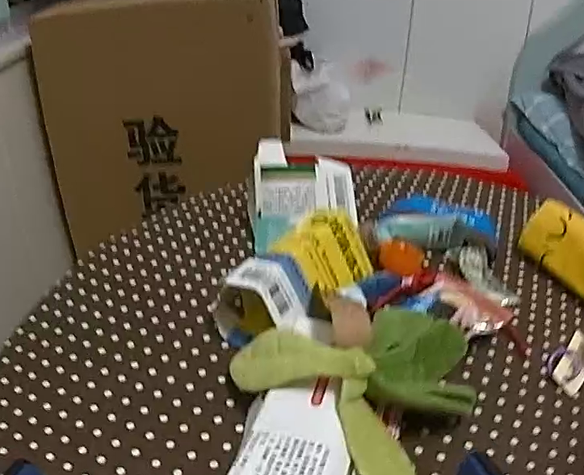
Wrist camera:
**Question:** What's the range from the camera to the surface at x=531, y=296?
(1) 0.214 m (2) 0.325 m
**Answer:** 2

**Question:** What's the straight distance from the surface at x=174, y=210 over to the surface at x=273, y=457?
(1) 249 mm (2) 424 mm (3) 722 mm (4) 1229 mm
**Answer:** 1

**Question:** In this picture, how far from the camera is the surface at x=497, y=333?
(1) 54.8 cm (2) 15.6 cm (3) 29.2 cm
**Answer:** 3

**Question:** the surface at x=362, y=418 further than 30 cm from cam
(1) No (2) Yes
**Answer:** 1

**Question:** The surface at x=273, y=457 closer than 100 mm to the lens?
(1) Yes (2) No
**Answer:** 2

